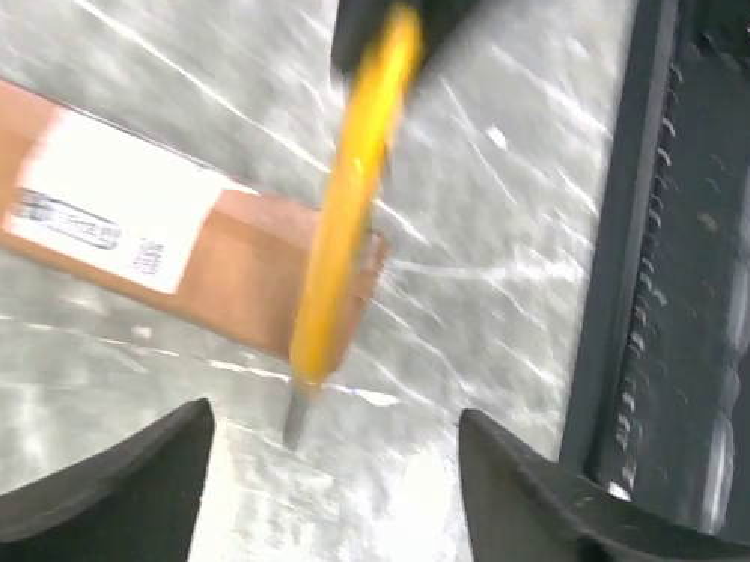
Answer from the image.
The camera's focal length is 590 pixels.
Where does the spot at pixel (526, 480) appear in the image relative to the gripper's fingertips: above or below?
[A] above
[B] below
B
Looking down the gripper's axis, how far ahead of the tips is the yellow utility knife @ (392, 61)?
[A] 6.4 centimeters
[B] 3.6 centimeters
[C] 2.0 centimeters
A
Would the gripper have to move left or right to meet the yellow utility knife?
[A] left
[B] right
B
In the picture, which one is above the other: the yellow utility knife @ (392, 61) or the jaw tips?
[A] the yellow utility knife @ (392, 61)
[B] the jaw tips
A
